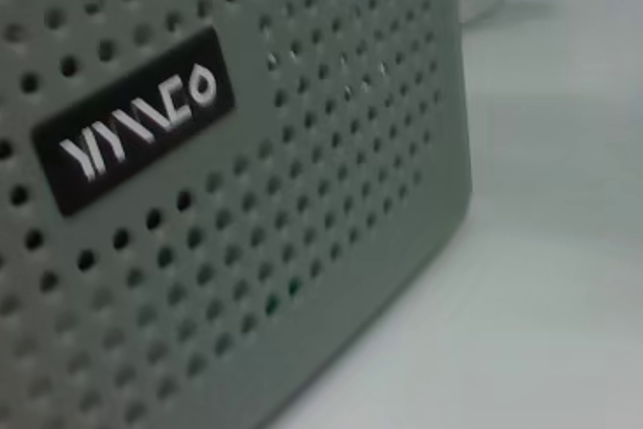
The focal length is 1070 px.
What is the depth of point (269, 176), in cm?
28.4
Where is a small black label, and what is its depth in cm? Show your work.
Location: (93, 146)
Edges: (116, 82), (159, 159)
Span in pixels = sqrt((159 - 116)**2 + (159 - 82)**2) = 88 px
Actual span ~ 2.1 cm
Depth = focal length * actual span / span in pixels = 1070 * 2.1 / 88 = 25.5 cm
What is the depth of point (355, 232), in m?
0.322
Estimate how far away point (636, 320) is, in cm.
33.1
